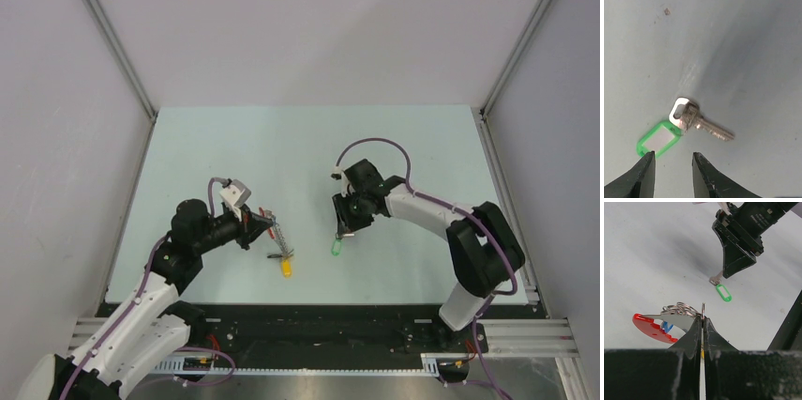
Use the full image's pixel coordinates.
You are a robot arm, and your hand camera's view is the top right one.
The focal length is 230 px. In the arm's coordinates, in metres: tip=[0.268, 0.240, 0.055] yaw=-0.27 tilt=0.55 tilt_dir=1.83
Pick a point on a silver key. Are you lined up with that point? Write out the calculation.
Silver key: at (703, 122)
Spot straight below the gripper: (689, 130)
Gap right in the image ≈ 0.011 m
Gap up in the image ≈ 0.008 m
Image right, in the arm's axes = (cos(yaw), sin(yaw)) = (cos(-0.27), sin(-0.27)) = (0.964, -0.267)
Image up, in the arm's axes = (-sin(yaw), cos(yaw)) = (0.267, 0.964)
Move = gap right * image right + gap up * image up = 0.011 * (0.964, -0.267) + 0.008 * (0.267, 0.964) = (0.013, 0.005) m
Goal = tip + move = (0.268, 0.240) + (0.013, 0.005) = (0.281, 0.245) m
Distance to move = sqrt(0.013^2 + 0.005^2) = 0.014 m
Lined up (within 0.02 m)? 0.014 < 0.02, so yes
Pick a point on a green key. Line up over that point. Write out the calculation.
Green key: at (658, 138)
Spot straight below the gripper: (689, 130)
Gap right in the image ≈ -0.027 m
Gap up in the image ≈ -0.012 m
Image right, in the arm's axes = (cos(yaw), sin(yaw)) = (cos(-0.27), sin(-0.27)) = (0.964, -0.267)
Image up, in the arm's axes = (-sin(yaw), cos(yaw)) = (0.267, 0.964)
Move = gap right * image right + gap up * image up = -0.027 * (0.964, -0.267) + (-0.012) * (0.267, 0.964) = (-0.029, -0.004) m
Goal = tip + move = (0.268, 0.240) + (-0.029, -0.004) = (0.239, 0.236) m
Distance to move = sqrt((-0.029)^2 + (-0.004)^2) = 0.029 m
Lined up already (within 0.02 m)? 0.029 >= 0.02, so no
